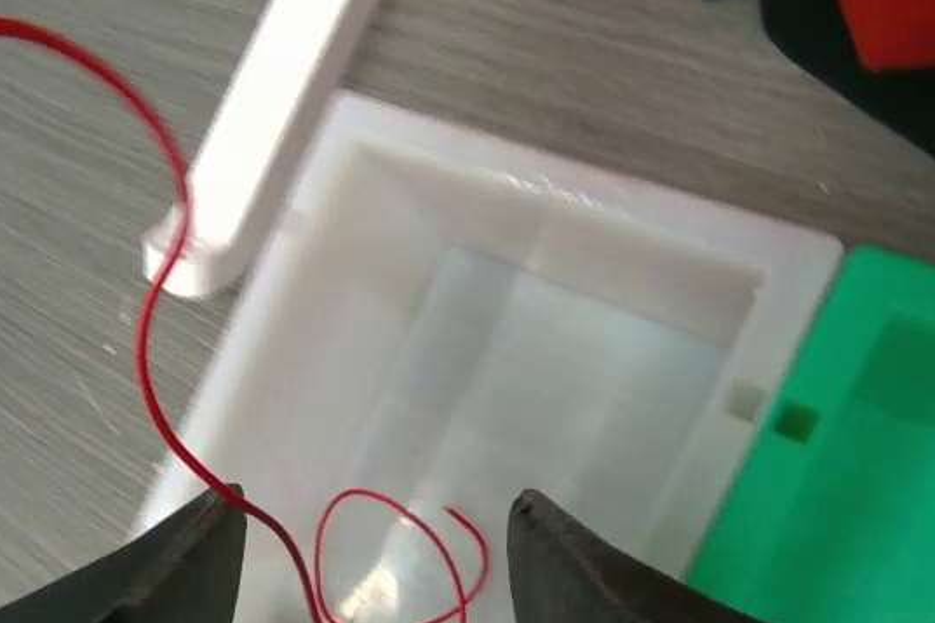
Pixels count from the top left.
If an object sitting exactly at the photo's centre swapped places with the green plastic bin at (925, 509), which way would that object move, left or right?
right

If you swept your gaze across the photo from one side edge to the other, which edge, left or right, should you start from to reach the green plastic bin at (925, 509) as early as possible?
right

